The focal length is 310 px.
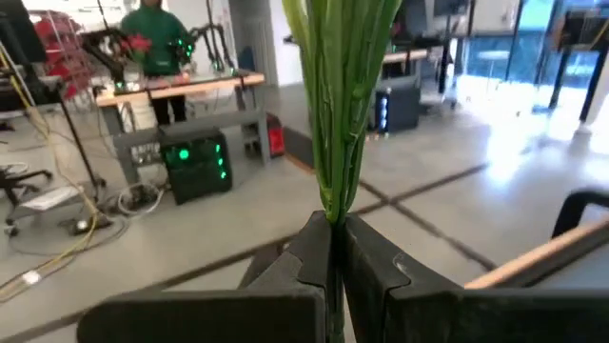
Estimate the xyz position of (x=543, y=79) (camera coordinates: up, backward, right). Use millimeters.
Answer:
(1216, -3919, 3037)

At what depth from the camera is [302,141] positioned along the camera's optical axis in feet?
11.749

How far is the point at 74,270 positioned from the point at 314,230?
2.324 metres

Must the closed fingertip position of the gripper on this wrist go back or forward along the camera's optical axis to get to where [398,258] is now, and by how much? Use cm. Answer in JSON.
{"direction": "back", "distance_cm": 3.9}

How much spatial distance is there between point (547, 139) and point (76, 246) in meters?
4.245

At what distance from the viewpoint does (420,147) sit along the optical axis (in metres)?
3.203

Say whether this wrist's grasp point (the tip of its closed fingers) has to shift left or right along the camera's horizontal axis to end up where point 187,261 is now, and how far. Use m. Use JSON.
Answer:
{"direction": "left", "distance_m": 0.731}

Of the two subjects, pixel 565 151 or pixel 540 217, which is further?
pixel 565 151

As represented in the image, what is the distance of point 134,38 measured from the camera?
7.630 ft

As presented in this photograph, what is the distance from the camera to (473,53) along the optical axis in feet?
14.275

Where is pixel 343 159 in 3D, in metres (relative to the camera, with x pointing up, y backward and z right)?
(0.004, -0.093, 0.011)

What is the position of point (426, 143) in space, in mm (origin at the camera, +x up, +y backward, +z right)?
(327, -3270, 1266)

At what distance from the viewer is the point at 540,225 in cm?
193.2

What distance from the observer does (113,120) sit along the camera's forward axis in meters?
2.311

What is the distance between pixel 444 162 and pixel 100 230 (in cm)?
288.7

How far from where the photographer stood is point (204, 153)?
2.456m

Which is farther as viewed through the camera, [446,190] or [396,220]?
[446,190]

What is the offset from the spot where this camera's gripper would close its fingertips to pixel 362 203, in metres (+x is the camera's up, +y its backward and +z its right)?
(-0.199, -2.202, 0.397)

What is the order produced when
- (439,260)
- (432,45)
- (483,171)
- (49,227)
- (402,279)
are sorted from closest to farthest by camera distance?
(402,279) → (439,260) → (49,227) → (483,171) → (432,45)

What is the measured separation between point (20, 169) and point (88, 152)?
0.580m

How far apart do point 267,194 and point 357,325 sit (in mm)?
2476

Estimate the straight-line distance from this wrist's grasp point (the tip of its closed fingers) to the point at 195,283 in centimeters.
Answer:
178.8

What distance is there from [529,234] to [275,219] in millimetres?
1617

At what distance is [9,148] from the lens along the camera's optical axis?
135.06 inches

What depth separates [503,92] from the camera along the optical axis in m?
4.247

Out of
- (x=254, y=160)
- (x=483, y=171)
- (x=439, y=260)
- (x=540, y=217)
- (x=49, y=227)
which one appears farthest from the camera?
(x=254, y=160)
